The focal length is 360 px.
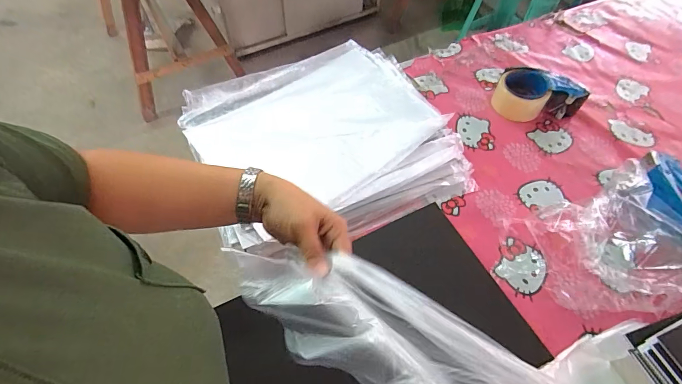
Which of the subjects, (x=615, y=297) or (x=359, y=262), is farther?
(x=615, y=297)

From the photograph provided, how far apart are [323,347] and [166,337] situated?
0.125m

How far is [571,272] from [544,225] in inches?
3.01

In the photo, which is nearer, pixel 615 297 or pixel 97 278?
pixel 97 278

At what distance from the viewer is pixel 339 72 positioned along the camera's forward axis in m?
0.701

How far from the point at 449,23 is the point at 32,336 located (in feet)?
7.191

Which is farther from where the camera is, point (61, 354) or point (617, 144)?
point (617, 144)

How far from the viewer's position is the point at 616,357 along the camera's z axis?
1.532 feet

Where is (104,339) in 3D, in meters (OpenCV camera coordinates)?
(-0.131, 0.081, 0.200)

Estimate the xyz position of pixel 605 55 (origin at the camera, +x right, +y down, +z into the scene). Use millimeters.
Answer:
(599, -308, 821)

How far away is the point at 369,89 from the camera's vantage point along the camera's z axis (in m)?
0.692

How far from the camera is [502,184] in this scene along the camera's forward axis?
62.8 cm

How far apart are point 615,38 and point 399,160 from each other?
2.283 feet

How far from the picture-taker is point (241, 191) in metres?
0.395

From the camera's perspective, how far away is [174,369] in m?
0.228

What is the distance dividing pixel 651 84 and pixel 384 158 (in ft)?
2.111

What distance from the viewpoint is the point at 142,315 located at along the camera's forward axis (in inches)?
8.97

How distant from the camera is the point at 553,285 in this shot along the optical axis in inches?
20.79

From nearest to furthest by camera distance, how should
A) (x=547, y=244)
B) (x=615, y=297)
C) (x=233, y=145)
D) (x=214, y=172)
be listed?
(x=214, y=172) → (x=615, y=297) → (x=547, y=244) → (x=233, y=145)

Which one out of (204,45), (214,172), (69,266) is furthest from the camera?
(204,45)

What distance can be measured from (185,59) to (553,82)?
1.432 meters

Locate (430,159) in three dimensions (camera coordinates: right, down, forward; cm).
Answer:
(15.0, -5.4, 60.6)

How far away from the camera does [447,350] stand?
11.18 inches
